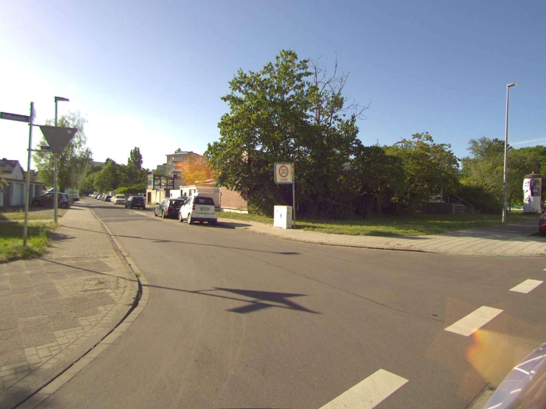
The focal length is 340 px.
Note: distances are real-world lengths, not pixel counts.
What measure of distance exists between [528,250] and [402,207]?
1507 centimetres

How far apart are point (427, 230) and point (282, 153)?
11.4 meters

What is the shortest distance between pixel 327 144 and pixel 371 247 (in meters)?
11.2

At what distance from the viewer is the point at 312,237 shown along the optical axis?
12.8m

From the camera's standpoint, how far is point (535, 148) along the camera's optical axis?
48.7 meters

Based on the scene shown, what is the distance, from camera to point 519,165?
4156 centimetres

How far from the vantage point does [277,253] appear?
9.17 m

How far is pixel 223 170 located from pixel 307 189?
5714 millimetres

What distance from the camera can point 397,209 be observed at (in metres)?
26.7

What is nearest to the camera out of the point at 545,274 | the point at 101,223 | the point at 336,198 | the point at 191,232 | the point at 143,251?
the point at 545,274

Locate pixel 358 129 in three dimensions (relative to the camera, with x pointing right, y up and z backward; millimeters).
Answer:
(5825, 4938, -23553)

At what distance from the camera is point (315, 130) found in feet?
66.3

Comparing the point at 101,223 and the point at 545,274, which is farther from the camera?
the point at 101,223

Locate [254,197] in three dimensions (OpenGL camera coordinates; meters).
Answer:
(-1.26, 0.45, -22.60)

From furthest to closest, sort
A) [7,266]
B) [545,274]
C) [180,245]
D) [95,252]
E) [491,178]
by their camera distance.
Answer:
[491,178], [180,245], [95,252], [545,274], [7,266]

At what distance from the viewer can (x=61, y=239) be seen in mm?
10118

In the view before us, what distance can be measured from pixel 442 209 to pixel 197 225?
81.8ft

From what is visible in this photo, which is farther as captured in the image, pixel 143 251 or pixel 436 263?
pixel 143 251

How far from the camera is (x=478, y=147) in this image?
44879 millimetres

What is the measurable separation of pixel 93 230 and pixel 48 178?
39.8 metres

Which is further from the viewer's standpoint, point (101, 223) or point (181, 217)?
point (181, 217)

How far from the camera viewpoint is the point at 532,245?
1207cm

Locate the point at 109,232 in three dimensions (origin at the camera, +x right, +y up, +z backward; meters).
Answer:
(-6.43, -1.08, -12.95)
